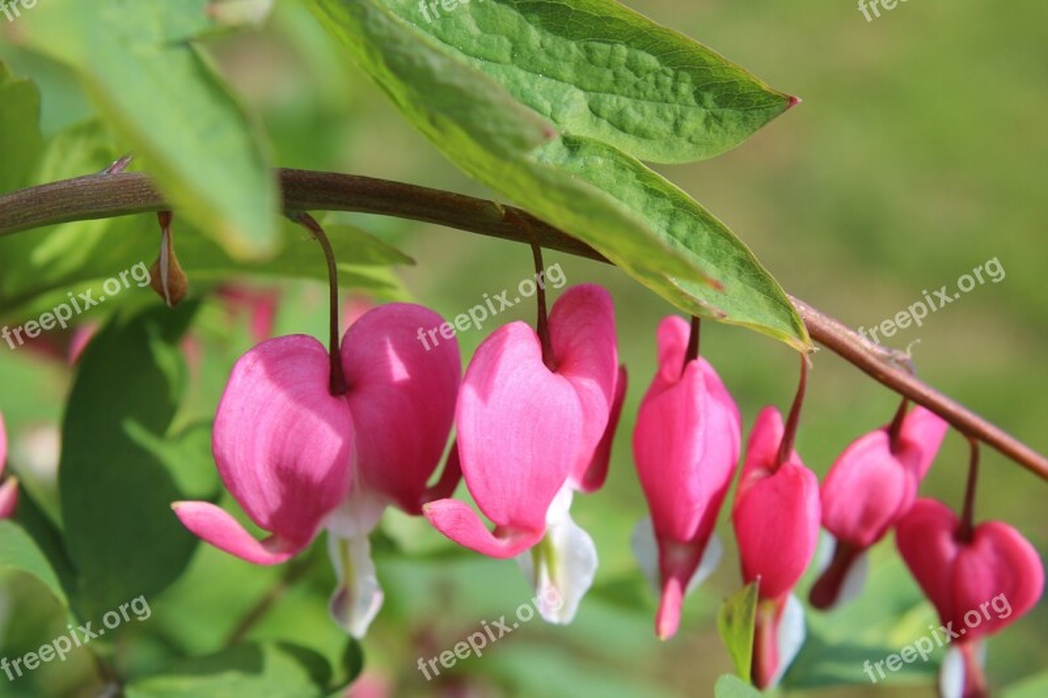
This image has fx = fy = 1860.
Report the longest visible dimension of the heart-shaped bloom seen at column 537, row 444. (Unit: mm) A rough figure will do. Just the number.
27
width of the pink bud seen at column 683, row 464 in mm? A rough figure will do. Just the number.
9
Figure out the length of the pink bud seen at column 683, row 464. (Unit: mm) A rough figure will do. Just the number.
28
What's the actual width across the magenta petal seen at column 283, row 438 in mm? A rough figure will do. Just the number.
11
